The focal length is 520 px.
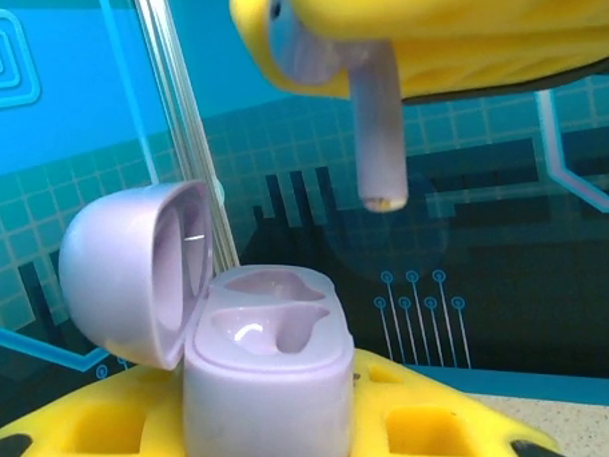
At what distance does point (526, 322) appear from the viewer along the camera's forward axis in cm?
68.4

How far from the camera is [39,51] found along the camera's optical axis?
0.617 metres

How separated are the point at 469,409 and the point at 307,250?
2.392ft

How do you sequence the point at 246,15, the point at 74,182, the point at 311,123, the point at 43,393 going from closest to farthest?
the point at 246,15, the point at 43,393, the point at 74,182, the point at 311,123

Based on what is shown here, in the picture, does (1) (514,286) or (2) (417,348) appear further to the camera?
(2) (417,348)

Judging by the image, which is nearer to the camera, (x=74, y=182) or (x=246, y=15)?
(x=246, y=15)

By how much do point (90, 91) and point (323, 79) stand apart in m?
0.706

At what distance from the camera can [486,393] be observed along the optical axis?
67.5cm

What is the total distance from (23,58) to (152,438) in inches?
26.34

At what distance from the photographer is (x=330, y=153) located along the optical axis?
2.389 feet

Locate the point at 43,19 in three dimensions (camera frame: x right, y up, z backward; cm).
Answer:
(-33.5, 26.8, -62.3)

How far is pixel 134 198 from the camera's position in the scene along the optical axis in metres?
0.068

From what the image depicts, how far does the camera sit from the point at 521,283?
67.0cm

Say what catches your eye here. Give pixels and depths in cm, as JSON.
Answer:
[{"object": "pale purple earbud", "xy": [379, 132], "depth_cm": 6.2}, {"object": "pale purple charging case", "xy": [265, 332], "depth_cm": 6.8}]

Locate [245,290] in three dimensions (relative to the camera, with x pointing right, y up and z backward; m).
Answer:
(-0.009, -0.009, -0.080)

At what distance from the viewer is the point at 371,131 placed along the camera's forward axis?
62 millimetres

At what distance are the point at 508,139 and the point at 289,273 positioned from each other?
59.8 centimetres

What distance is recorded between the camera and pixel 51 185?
0.623m
